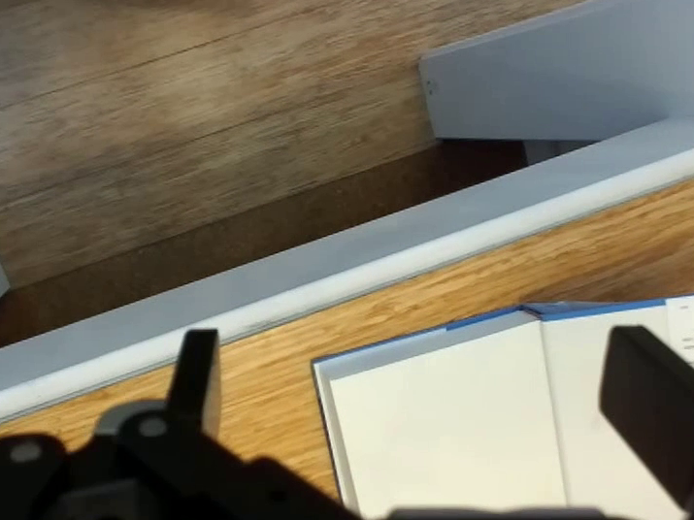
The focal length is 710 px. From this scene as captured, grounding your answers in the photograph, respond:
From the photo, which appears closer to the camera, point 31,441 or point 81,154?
point 31,441

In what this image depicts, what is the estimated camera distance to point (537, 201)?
1.724 ft

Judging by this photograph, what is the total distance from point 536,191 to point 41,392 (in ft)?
1.258

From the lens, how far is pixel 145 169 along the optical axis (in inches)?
44.91

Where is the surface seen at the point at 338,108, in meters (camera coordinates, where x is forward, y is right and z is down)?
(1.204, -0.017, -0.255)

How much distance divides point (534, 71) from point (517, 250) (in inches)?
17.60

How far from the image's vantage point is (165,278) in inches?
46.30

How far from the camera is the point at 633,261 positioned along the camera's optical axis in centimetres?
53.4

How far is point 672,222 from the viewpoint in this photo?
1.761 feet

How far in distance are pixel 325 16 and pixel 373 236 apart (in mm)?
716

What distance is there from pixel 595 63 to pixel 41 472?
0.769m

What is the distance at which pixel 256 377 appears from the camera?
47.6 cm

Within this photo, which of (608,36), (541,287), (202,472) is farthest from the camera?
(608,36)

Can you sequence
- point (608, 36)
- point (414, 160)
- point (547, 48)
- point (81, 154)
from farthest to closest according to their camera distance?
point (414, 160), point (81, 154), point (547, 48), point (608, 36)

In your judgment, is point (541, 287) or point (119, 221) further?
point (119, 221)

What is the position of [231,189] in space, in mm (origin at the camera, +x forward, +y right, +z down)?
(1181, -195, -118)

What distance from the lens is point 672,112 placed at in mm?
682

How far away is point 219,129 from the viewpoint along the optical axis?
3.810 ft

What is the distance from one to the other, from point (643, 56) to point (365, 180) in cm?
59.3

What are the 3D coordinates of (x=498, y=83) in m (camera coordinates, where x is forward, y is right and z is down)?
(0.984, 0.200, -0.236)

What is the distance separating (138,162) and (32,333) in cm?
33.4

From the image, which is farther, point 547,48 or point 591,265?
point 547,48

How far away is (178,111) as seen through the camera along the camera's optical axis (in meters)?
1.140
